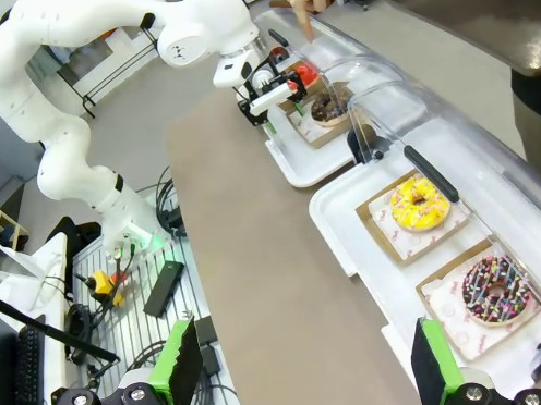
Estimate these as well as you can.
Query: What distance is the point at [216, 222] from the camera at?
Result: 80.0 centimetres
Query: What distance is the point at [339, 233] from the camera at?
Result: 63.9 centimetres
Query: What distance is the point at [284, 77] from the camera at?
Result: 69.6 centimetres
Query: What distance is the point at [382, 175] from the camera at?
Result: 66.6 centimetres
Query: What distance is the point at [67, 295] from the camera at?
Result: 108.3 centimetres
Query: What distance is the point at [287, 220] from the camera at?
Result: 72.0 centimetres
